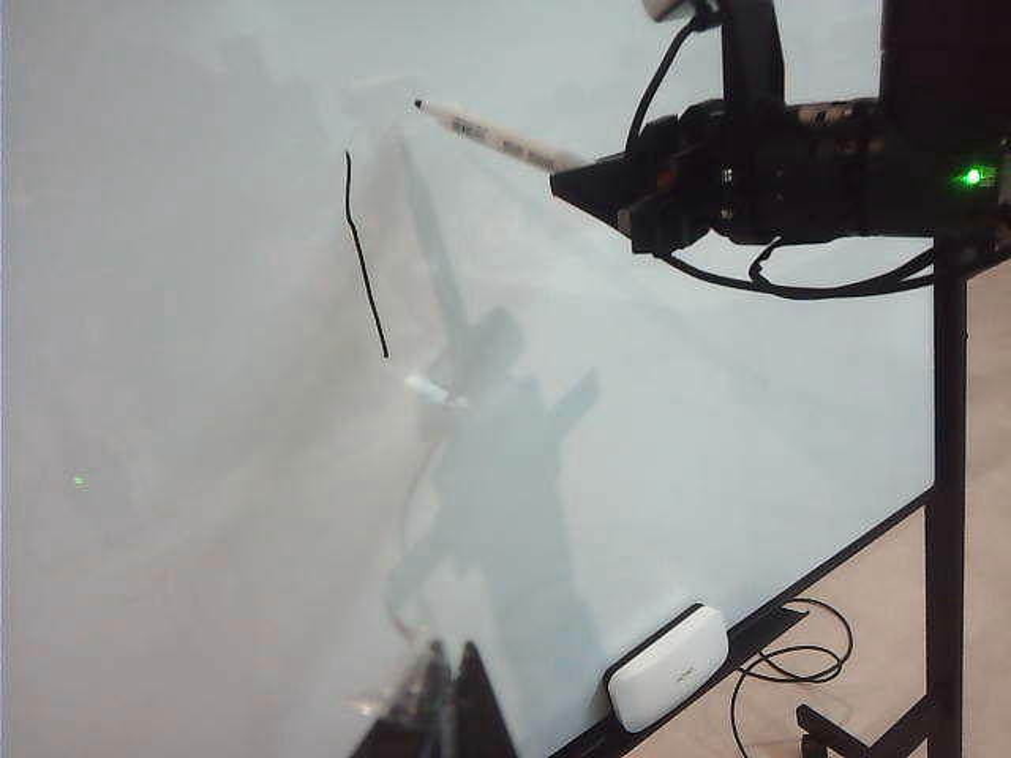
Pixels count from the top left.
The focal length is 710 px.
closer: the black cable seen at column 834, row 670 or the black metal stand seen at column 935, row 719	The black metal stand
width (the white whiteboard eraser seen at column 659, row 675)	63 millimetres
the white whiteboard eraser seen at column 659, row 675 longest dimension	130 millimetres
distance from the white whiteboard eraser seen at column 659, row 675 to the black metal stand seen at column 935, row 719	612 millimetres
